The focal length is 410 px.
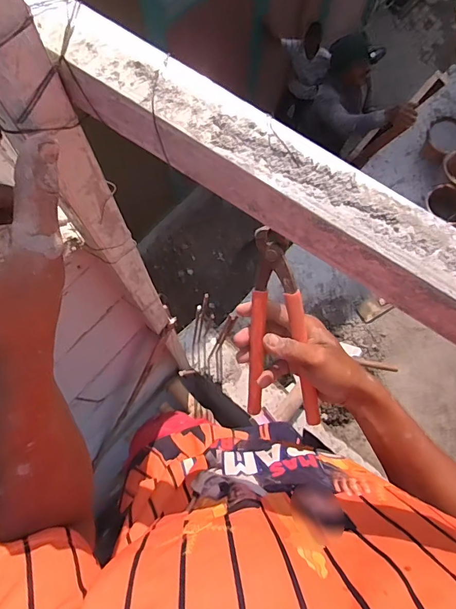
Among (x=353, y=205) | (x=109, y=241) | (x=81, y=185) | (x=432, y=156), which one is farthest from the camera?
(x=432, y=156)

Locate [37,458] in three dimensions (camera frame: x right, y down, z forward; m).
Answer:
(-0.135, 0.109, 0.288)

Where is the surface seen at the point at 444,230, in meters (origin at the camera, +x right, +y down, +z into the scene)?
(0.103, -0.035, 0.194)

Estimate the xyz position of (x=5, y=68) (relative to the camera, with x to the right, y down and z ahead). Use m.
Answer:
(-0.103, -0.110, 0.189)

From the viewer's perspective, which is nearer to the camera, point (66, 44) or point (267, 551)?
point (66, 44)

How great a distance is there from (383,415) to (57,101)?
0.388 m

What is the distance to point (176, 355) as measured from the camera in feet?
4.405

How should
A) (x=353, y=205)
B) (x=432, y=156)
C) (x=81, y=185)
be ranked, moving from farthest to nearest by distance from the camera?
(x=432, y=156)
(x=81, y=185)
(x=353, y=205)

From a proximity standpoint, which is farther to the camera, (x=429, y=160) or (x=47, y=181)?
(x=429, y=160)

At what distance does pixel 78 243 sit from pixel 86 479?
0.225 m

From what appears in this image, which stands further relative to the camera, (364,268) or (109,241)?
(109,241)

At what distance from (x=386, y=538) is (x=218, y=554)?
11.4 cm

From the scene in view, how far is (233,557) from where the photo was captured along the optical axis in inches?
9.47

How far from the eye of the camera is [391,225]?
19.3 cm

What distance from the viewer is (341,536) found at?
27.0cm

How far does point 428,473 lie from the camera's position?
405 millimetres

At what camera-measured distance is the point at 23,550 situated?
29.3cm

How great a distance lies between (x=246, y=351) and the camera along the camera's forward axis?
45.1 cm

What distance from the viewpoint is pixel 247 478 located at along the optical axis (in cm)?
38.5

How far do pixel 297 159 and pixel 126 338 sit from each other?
0.639 meters

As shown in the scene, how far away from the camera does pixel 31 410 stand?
26.8 centimetres

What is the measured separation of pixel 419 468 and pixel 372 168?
2336 millimetres

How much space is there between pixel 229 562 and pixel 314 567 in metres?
0.049
